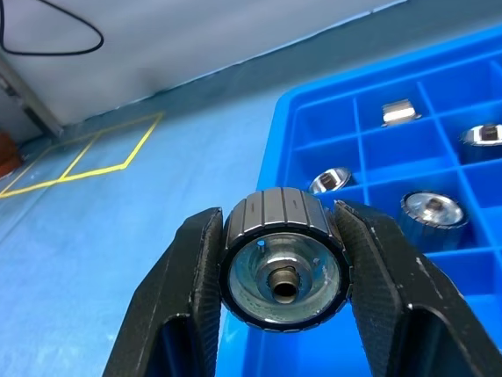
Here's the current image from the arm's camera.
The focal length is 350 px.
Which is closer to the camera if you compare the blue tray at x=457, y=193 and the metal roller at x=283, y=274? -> The metal roller.
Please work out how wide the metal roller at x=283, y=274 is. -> 1.2 inches.
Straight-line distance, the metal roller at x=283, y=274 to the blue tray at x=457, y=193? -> 6.5 inches.
